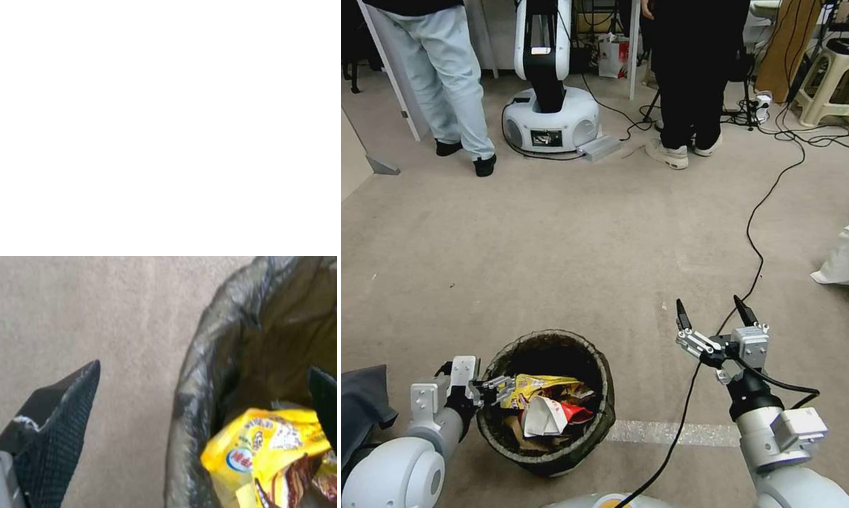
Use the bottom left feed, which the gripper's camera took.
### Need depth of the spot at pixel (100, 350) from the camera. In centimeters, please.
39.7 cm

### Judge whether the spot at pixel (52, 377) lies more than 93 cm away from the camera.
no

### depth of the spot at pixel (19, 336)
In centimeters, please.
39.5 cm

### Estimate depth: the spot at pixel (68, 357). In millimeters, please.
389 mm

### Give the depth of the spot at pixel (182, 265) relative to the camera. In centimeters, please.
45.9 cm

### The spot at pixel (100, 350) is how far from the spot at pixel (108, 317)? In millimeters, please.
48 mm

